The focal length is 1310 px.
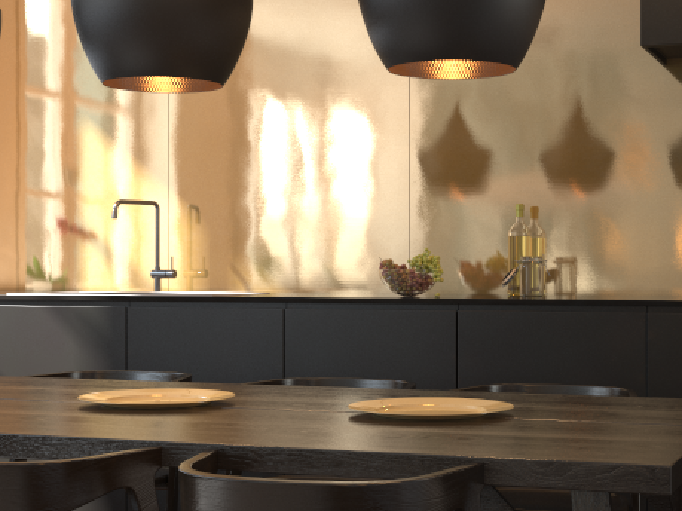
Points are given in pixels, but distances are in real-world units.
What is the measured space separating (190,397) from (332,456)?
0.96 m

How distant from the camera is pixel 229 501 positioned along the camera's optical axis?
79.8 inches

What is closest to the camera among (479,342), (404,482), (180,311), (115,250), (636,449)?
(404,482)

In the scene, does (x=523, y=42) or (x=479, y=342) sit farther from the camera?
(x=479, y=342)

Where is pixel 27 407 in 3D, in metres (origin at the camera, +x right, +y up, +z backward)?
(-0.70, -0.34, -2.98)

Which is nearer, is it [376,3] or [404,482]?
[404,482]

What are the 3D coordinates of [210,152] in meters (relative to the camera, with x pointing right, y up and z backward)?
(-0.54, 0.43, -5.49)

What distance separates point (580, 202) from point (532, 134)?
0.32m

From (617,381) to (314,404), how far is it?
4.81 ft

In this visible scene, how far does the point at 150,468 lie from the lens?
2.37 m

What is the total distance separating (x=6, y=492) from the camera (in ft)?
7.23

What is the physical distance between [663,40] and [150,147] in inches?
90.1

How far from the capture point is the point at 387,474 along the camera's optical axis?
2.23 meters

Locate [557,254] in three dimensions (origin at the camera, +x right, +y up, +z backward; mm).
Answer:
(819, 3, -4916)

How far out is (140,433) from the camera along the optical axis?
2.51 metres

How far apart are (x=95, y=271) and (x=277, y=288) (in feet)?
2.82

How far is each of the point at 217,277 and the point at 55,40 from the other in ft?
4.23

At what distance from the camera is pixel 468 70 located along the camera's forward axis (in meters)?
2.93

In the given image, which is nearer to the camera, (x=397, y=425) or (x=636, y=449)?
(x=636, y=449)

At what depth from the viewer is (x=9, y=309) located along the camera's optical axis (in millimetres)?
5017

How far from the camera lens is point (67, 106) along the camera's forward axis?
227 inches

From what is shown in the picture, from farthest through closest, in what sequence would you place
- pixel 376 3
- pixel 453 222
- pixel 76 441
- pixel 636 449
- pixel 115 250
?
pixel 115 250
pixel 453 222
pixel 376 3
pixel 76 441
pixel 636 449

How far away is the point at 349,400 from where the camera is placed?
122 inches
